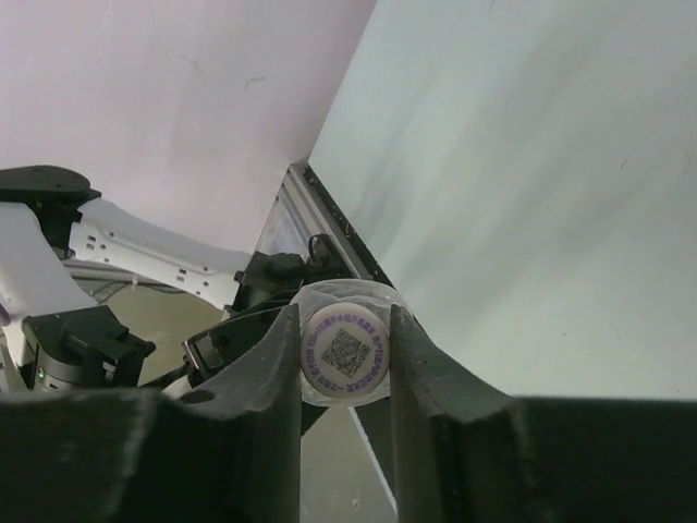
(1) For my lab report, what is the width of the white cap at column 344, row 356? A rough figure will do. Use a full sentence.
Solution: In reality, the white cap at column 344, row 356 is 2 centimetres wide.
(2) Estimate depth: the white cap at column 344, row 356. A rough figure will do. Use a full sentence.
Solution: From where the picture was taken, the white cap at column 344, row 356 is about 12 centimetres away.
